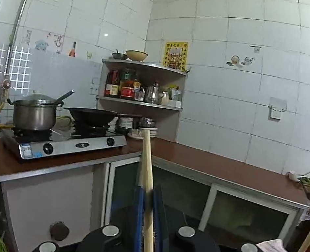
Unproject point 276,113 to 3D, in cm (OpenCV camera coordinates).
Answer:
(94.5, -11.8, 137.0)

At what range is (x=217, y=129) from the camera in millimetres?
1644

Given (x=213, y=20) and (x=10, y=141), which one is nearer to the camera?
(x=10, y=141)

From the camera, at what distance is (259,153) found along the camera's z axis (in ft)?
4.749

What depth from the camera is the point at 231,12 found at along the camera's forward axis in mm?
1533

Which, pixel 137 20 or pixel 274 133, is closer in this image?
pixel 274 133

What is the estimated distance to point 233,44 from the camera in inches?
60.92

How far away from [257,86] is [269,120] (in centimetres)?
28.0

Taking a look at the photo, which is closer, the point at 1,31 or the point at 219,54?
the point at 1,31

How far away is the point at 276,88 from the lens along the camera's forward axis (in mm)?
1365

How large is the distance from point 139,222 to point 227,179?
1072 mm

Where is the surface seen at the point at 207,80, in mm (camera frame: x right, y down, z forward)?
(453, -402, 1686)

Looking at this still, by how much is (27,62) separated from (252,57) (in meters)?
1.674

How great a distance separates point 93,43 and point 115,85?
40.7cm

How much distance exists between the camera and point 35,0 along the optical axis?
3.266 ft

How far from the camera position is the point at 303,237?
0.963 m

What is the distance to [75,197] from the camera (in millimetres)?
1018
